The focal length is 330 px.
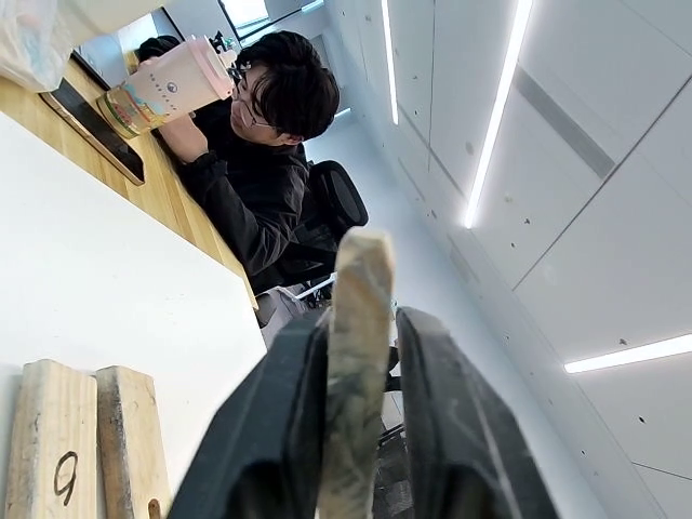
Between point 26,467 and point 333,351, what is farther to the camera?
point 26,467

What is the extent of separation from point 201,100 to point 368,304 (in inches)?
22.44

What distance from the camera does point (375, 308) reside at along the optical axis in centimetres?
7.0

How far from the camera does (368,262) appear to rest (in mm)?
69

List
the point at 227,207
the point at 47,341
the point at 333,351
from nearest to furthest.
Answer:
the point at 333,351
the point at 47,341
the point at 227,207

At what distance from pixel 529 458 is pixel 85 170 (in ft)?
1.615

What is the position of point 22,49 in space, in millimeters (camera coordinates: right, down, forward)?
(-309, -218, 292)

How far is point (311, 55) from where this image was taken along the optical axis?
0.753 meters

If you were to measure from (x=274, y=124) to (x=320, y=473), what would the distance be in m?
0.829

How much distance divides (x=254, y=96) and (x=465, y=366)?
846 millimetres

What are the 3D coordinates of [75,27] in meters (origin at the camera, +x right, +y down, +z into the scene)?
(-0.343, -0.314, 0.392)

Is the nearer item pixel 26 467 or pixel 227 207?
pixel 26 467

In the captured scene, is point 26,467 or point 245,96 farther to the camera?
point 245,96

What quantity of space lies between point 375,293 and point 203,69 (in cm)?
55.9

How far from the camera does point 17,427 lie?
173mm

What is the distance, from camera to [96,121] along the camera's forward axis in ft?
1.409

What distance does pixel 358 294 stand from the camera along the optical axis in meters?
0.070

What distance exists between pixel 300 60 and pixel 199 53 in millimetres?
341

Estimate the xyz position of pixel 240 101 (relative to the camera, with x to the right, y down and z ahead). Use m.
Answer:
(-0.265, -0.423, 0.758)

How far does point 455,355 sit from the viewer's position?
6.9 cm

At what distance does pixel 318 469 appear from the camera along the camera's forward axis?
0.230 feet

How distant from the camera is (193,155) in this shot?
25.09 inches

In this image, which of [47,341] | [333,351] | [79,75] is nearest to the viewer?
[333,351]
